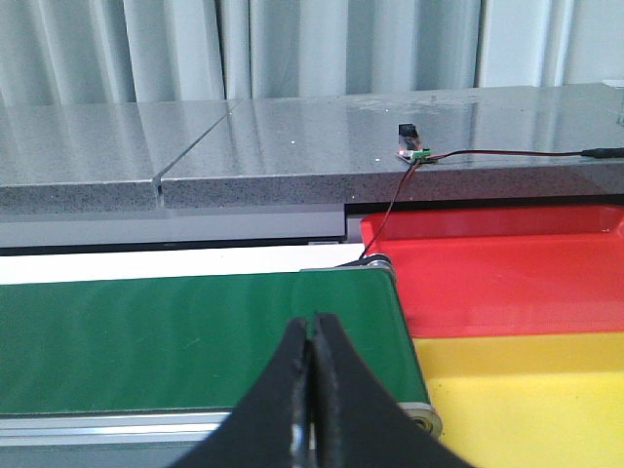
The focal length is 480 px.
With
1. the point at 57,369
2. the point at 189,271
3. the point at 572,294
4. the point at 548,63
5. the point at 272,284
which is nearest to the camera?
the point at 57,369

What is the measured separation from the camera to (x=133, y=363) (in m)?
0.30

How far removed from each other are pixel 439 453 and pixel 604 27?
126.8 cm

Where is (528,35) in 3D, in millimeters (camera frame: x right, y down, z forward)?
(490, -417, 1079)

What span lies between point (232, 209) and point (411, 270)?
23.0 cm

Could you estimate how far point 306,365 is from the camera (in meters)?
0.09

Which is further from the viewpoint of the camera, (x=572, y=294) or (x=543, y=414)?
(x=572, y=294)

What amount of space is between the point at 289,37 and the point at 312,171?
0.71 m

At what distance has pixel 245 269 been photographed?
0.56 metres

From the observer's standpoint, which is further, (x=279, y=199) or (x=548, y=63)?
(x=548, y=63)

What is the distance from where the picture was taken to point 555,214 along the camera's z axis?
0.58 m

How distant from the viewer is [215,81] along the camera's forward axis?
115.4 centimetres

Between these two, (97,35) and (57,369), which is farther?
(97,35)

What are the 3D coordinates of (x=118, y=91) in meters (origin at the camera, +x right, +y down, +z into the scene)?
(-0.465, -0.322, 1.182)

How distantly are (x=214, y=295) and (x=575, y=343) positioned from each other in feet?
0.91

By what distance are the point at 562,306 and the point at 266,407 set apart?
1.483 ft

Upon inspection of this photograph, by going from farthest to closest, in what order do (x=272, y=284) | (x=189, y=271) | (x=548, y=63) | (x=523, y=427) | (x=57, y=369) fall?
(x=548, y=63)
(x=189, y=271)
(x=272, y=284)
(x=523, y=427)
(x=57, y=369)

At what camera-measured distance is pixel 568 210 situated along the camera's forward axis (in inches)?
22.70

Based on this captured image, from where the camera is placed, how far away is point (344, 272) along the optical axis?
39.5cm

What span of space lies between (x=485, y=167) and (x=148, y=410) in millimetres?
440

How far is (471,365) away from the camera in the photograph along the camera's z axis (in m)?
0.37

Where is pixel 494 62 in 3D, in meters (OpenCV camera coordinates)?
(0.427, -0.367, 1.110)

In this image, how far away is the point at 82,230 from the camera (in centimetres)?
61.6
